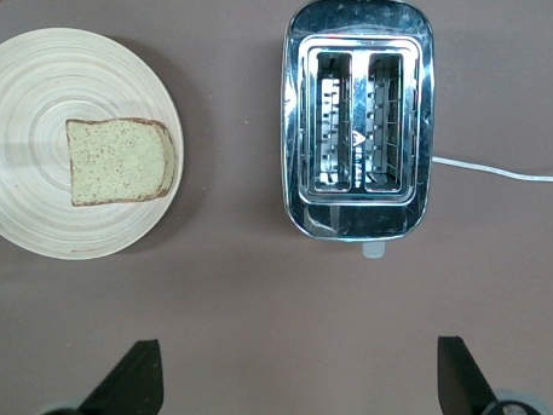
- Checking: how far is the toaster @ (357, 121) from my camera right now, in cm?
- Roughly 47.8 cm
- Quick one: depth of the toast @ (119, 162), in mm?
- Roughly 606 mm
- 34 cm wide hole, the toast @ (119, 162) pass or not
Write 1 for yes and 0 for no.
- 1
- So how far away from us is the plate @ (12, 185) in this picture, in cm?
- Roughly 62.5 cm
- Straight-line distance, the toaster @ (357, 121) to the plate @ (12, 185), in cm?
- Roughly 48.4 cm
